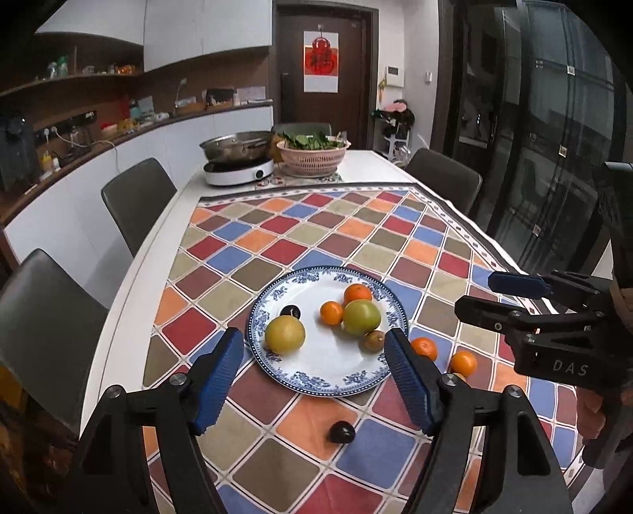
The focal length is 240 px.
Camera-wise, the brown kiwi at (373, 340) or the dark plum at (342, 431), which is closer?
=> The dark plum
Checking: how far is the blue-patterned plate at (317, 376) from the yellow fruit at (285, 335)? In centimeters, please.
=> Approximately 6cm
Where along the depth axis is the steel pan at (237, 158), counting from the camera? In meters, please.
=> Approximately 0.68m
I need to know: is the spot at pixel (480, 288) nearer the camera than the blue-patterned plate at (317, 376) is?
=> Nope
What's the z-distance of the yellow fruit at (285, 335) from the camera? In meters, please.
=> Approximately 0.27m
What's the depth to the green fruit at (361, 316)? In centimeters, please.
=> Approximately 29cm
